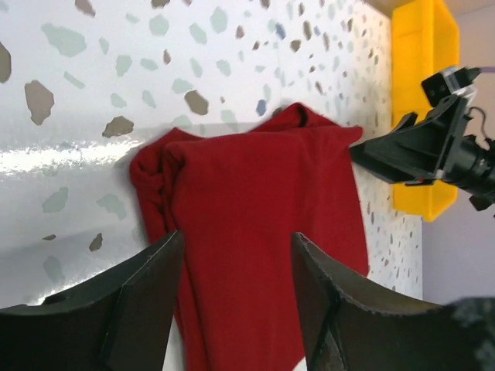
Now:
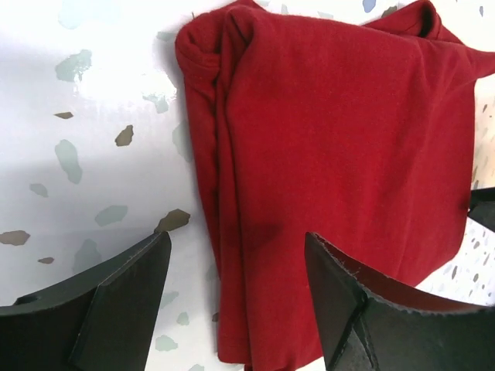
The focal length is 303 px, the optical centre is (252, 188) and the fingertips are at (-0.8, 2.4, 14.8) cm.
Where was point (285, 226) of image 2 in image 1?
[228, 282]
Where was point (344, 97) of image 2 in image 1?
[254, 183]
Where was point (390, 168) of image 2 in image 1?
[300, 223]
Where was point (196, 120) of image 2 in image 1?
[150, 220]
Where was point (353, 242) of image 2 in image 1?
[282, 284]
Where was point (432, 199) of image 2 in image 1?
[338, 237]
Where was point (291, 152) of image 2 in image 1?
[223, 229]
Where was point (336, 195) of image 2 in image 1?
[262, 252]
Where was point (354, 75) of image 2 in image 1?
[259, 165]
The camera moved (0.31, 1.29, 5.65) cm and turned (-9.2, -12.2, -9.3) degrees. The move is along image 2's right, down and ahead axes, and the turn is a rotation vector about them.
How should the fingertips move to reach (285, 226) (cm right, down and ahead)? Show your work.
Same point in image 1: (228, 282)
Lens distortion: small
Without the rotation = (228, 282) rotated by (9.2, 12.2, 9.3) degrees = (282, 231)
Disparity in y = 231 - 226 = 5 px, too small to triangulate
Estimated depth ≈ 16.6 cm
Right of the camera = (x - centre x) * depth / focal length = (285 - 252) * 16.6 / 303 = 1.8 cm
Down from the camera = (y - centre y) * depth / focal length = (226 - 188) * 16.6 / 303 = 2.1 cm
From the fingertips = (right, down, depth) - fingertips = (1.8, 2.1, 16.6) - (-0.8, 2.4, 14.8) = (2.6, -0.3, 1.8) cm
Between the fingers? maybe
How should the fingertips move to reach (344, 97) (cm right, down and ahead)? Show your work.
Same point in image 1: (254, 183)
Lens distortion: small
Without the rotation = (254, 183) rotated by (9.2, 12.2, 9.3) degrees = (325, 139)
Disparity in y = 139 - 97 = 42 px
Pixels from centre = 139 - 188 = -49 px
Depth = (focal length * move down - pixels from centre * move ahead) / disparity = (303 * 1.29 - (-49) * 5.65) / 42 = (390.87 - (-276.85)) / 42 = 667.72 / 42 = 15.9 cm
Right of the camera = (x - centre x) * depth / focal length = (344 - 252) * 15.9 / 303 = 4.8 cm
Down from the camera = (y - centre y) * depth / focal length = (97 - 188) * 15.9 / 303 = -4.8 cm
From the fingertips = (right, down, depth) - fingertips = (4.8, -4.8, 15.9) - (-0.8, 2.4, 14.8) = (5.6, -7.2, 1.1) cm
Between the fingers? no
